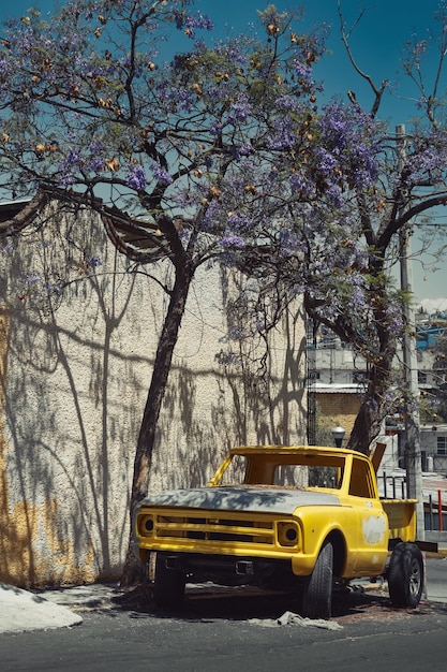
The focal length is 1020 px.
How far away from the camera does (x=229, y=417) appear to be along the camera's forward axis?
17188mm

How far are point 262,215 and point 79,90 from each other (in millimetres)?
2741

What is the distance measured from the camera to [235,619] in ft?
34.5

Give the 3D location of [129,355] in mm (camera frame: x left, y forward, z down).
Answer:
(1360, 14664, 286)

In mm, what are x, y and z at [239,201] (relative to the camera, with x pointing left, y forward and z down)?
(-204, 12922, -1709)

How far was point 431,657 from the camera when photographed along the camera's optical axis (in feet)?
28.9

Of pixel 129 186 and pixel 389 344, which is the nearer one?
pixel 129 186

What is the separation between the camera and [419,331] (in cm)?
1869

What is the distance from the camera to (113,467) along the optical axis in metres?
14.2

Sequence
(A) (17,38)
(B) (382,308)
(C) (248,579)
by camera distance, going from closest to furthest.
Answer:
(C) (248,579) → (A) (17,38) → (B) (382,308)

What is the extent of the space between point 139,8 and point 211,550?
21.8 feet

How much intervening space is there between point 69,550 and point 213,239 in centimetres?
465

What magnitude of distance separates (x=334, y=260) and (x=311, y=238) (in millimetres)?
586

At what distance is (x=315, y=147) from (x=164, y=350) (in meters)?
3.10

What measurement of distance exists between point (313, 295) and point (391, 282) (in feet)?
9.86

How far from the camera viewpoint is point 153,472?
15.2m

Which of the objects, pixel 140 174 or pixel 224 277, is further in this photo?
pixel 224 277

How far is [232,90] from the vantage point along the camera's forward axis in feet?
41.4

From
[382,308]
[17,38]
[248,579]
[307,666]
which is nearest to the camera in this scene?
[307,666]

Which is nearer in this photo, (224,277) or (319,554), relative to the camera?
(319,554)

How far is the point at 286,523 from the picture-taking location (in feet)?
33.4

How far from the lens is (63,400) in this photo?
13352 mm

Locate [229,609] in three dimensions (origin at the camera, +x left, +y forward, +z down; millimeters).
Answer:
(-73, 11492, 3082)
